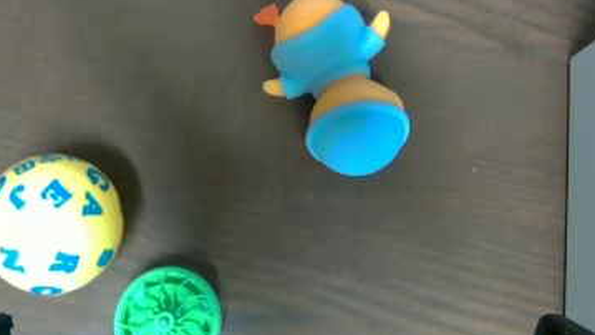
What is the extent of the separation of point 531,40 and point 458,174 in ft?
0.348

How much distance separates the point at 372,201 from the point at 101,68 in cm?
17.6

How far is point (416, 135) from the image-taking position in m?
0.325

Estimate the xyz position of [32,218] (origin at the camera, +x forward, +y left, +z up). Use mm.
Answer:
(225, 114, -22)

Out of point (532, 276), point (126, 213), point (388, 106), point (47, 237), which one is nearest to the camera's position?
point (47, 237)

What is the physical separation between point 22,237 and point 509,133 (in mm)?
274

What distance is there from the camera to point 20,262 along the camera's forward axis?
0.226 metres

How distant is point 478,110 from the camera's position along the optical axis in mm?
335

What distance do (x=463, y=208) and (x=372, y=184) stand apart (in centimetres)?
5.5

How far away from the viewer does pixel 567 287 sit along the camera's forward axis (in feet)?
1.023

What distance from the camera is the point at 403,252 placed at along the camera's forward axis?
0.307 metres

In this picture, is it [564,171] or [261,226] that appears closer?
[261,226]

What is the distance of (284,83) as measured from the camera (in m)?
0.302

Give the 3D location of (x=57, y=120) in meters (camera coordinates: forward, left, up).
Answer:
(0.299, 0.138, 0.027)

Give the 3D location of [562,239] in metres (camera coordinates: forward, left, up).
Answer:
(0.322, -0.153, -0.042)

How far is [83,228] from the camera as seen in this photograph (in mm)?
234

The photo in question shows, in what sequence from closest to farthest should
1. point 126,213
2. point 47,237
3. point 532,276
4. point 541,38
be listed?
point 47,237, point 126,213, point 532,276, point 541,38

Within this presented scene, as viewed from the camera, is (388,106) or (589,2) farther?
(589,2)

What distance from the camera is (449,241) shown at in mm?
312

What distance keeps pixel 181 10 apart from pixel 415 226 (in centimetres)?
19.0

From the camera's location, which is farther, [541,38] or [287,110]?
[541,38]

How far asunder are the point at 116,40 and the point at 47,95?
0.052 metres

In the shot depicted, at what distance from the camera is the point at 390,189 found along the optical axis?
12.41 inches
